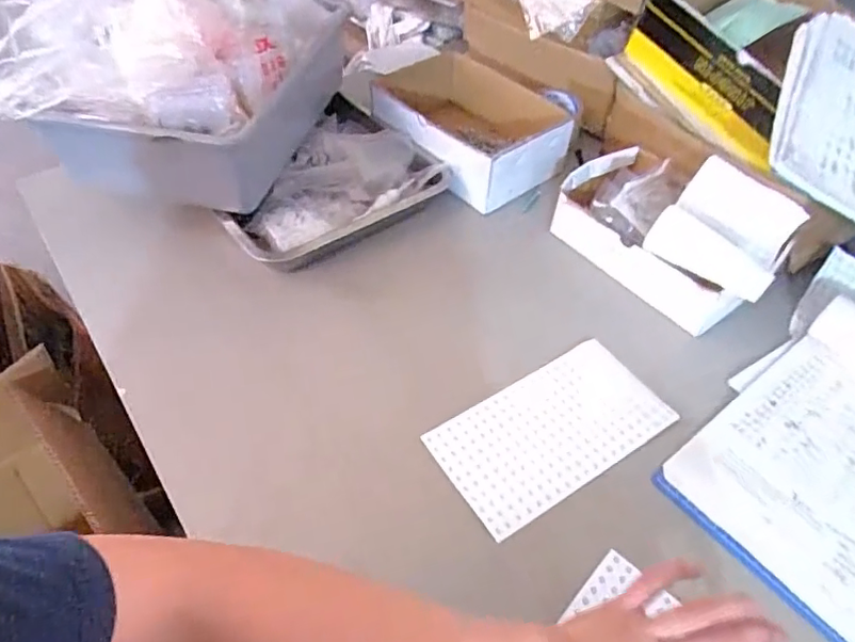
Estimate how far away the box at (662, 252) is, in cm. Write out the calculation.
Edges: (585, 163), (765, 291)
Actual size ≈ 26.5 cm
Apparent size = √((765 − 585)² + (291 − 163)²) = 221 px
Focal length ≈ 600 px
Distance from the camera = focal length × actual size ÷ apparent size = 600 × 26.5 ÷ 221 = 71.9 cm
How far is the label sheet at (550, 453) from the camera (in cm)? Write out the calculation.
Edges: (456, 489), (631, 371)
Actual size ≈ 20.8 cm
Apparent size = √((631 − 456)² + (489 − 371)²) = 211 px
Distance from the camera = focal length × actual size ÷ apparent size = 600 × 20.8 ÷ 211 = 59.1 cm
